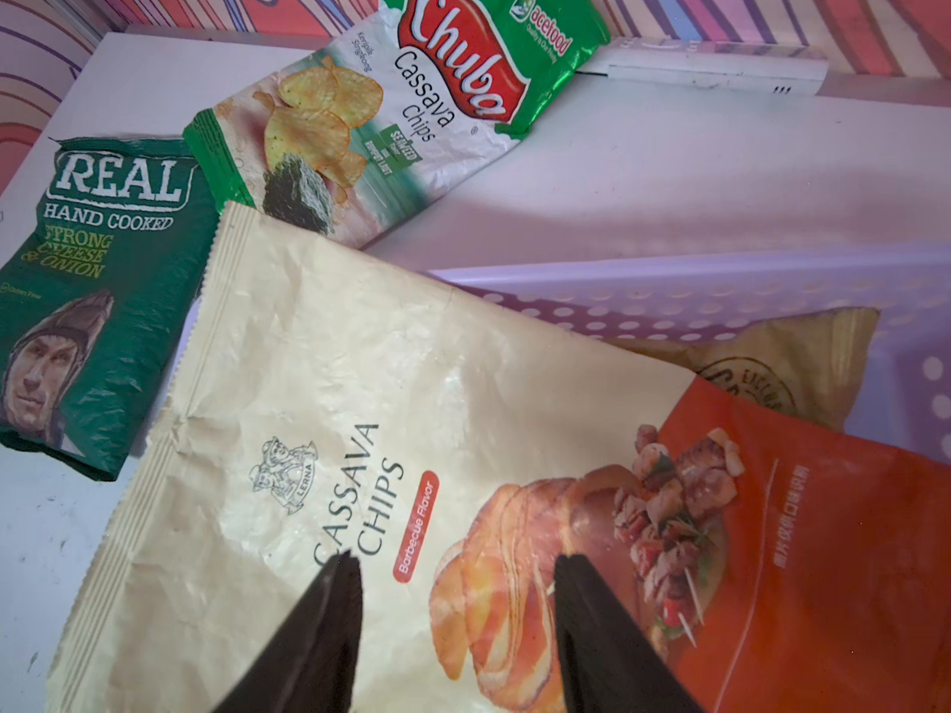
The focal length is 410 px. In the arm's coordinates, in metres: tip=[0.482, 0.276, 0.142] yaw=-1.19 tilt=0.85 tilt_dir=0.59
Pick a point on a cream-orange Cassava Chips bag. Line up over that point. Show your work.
Cream-orange Cassava Chips bag: pixel (392, 423)
Spot straight below the gripper: (504, 555)
Offset right in the image ~ -0.042 m
Offset up in the image ~ 0.044 m
Image right, in the arm's axes = (cos(yaw), sin(yaw)) = (cos(-1.19), sin(-1.19)) = (0.372, -0.928)
Image up, in the arm's axes = (-sin(yaw), cos(yaw)) = (0.928, 0.372)
Move = offset right * image right + offset up * image up = -0.042 * (0.372, -0.928) + 0.044 * (0.928, 0.372) = (0.025, 0.055) m
New position = tip + move = (0.482, 0.276) + (0.025, 0.055) = (0.507, 0.331) m
Length of the move = sqrt(0.025**2 + 0.055**2) = 0.060 m
Lined up to begin with (within 0.02 m)? 0.060 >= 0.02, so no
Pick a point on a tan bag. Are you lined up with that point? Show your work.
Tan bag: pixel (793, 361)
Spot straight below the gripper: (504, 555)
Offset right in the image ~ 0.116 m
Offset up in the image ~ 0.068 m
Image right, in the arm's axes = (cos(yaw), sin(yaw)) = (cos(-1.19), sin(-1.19)) = (0.372, -0.928)
Image up, in the arm's axes = (-sin(yaw), cos(yaw)) = (0.928, 0.372)
Move = offset right * image right + offset up * image up = 0.116 * (0.372, -0.928) + 0.068 * (0.928, 0.372) = (0.106, -0.082) m
New position = tip + move = (0.482, 0.276) + (0.106, -0.082) = (0.588, 0.194) m
Length of the move = sqrt(0.106**2 + (-0.082)**2) = 0.134 m
Lined up (within 0.02 m)? 0.134 >= 0.02, so no
